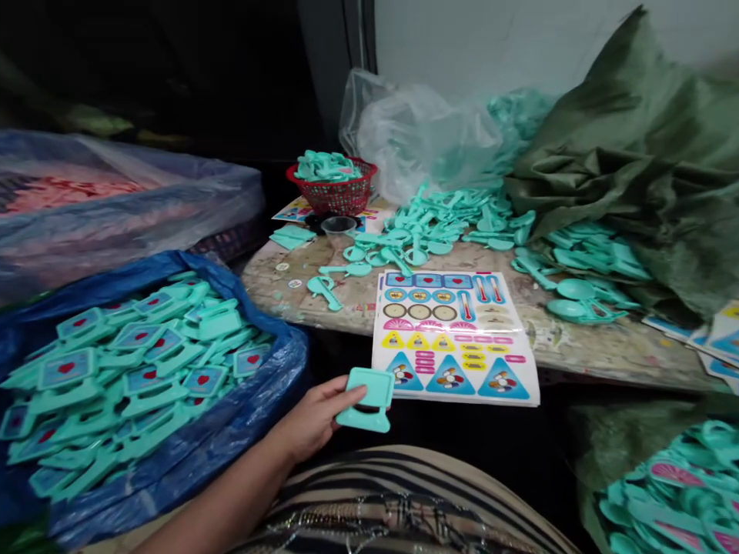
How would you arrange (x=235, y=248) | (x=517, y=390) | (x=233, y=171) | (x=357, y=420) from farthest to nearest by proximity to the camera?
(x=235, y=248) → (x=233, y=171) → (x=517, y=390) → (x=357, y=420)

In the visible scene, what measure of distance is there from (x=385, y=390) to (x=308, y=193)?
1.678 ft

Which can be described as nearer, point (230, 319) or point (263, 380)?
point (263, 380)

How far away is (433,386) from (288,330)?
0.708 ft

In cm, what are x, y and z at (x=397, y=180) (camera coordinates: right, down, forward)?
(5.8, -27.0, 51.8)

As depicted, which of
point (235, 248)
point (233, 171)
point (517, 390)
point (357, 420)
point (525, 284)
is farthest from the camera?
point (235, 248)

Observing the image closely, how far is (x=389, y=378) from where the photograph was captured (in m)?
0.29

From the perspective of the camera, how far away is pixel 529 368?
305 mm

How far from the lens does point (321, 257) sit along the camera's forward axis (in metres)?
0.49

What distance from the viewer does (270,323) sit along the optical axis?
0.34 metres

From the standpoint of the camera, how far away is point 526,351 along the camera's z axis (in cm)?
31.7

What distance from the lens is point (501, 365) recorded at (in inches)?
12.23

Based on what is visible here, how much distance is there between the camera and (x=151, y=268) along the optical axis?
0.42 metres

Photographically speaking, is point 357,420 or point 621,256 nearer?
point 357,420

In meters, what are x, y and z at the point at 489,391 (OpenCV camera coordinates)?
(0.153, 0.196, 0.300)

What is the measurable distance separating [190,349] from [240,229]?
0.56 meters

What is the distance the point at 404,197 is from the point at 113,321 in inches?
23.73

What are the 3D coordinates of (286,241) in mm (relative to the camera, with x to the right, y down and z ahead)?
(-177, -100, 524)

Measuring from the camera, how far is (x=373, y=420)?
26.8 cm

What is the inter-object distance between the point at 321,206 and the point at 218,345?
0.41 metres

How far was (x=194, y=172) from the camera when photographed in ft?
2.44

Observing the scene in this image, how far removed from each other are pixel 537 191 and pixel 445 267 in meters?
0.26

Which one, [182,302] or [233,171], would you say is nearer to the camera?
[182,302]
